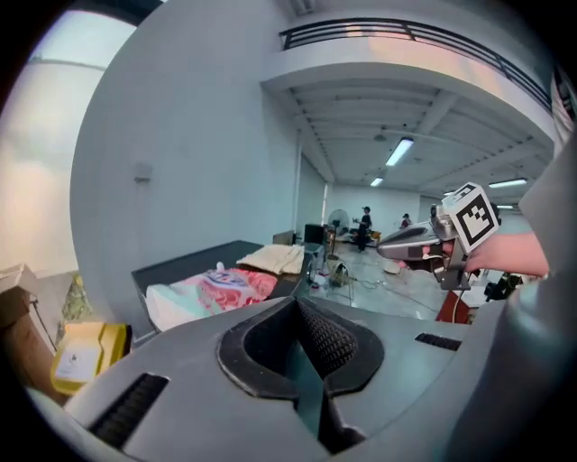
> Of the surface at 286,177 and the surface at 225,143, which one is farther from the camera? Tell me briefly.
The surface at 286,177 lies farther out.
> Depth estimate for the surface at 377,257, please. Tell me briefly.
About 4.04 metres.
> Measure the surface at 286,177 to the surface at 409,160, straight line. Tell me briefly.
My estimate is 3.25 metres.
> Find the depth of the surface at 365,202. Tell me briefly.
Roughly 4.74 metres.
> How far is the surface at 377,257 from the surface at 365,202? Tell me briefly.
It's about 2.07 metres.
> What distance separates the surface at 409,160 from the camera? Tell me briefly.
Somewhere near 2.58 metres.
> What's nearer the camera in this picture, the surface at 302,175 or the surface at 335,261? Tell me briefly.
Going with the surface at 302,175.
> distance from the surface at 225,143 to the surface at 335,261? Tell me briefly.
That's roughly 3.49 metres.
